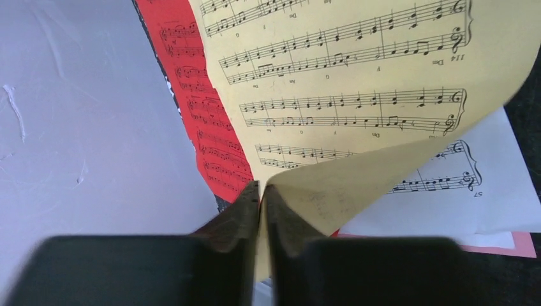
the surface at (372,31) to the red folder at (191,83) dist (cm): 18.6
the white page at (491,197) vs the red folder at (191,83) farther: red folder
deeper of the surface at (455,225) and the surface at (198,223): surface at (198,223)
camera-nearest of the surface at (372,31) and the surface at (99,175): surface at (372,31)
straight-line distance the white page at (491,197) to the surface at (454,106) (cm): 5.4
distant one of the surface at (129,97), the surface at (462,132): surface at (129,97)
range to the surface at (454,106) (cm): 14.0
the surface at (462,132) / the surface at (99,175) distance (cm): 37.2
